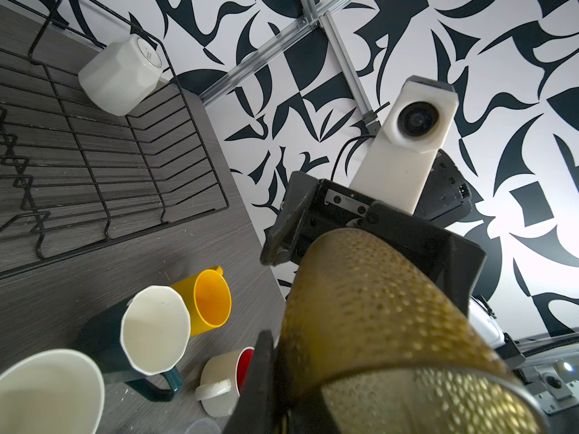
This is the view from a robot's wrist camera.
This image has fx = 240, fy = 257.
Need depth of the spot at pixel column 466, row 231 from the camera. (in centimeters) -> About 68.1 centimeters
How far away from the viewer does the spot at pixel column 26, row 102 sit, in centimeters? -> About 30.8 centimeters
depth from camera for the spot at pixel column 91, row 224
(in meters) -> About 0.334 meters
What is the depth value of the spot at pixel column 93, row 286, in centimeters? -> About 31.1 centimeters
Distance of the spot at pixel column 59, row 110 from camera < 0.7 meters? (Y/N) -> Y
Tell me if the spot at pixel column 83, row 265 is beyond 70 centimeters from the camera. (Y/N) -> N
